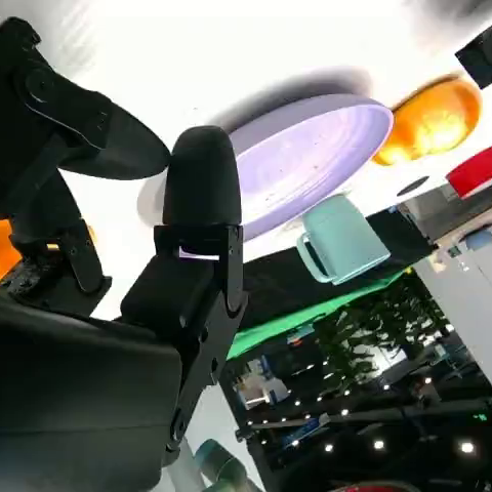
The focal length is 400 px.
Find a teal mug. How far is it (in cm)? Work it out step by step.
Pixel: (341, 240)
Endpoints: (305, 265), (366, 221)
Apparent size = √((366 - 305)² + (265 - 221)²) = 75 px
Physical size ≈ 9.1 cm
Distance = focal length · physical size / apparent size = 400 · 9.1 / 75 = 48.5 cm
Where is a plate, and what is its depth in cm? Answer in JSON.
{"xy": [311, 155], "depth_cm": 33.9}
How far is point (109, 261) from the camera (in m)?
0.360
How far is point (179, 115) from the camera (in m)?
0.216
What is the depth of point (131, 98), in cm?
18.9
